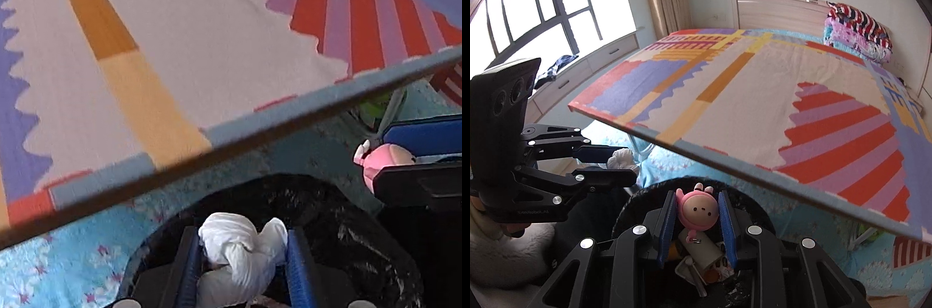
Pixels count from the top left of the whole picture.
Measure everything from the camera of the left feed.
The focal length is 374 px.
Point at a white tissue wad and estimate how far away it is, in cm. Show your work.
Pixel: (239, 253)
Edge pixels: (207, 262), (279, 266)
Apparent size = sqrt((279 - 207)^2 + (266 - 262)^2) = 72 px
Real size: about 2.2 cm
Distance = focal length * real size / apparent size = 374 * 2.2 / 72 = 11.4 cm
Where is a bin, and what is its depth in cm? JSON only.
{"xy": [390, 253], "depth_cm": 26.0}
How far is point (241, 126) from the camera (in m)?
0.171
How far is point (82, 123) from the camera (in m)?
0.159
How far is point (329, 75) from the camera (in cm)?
20.7
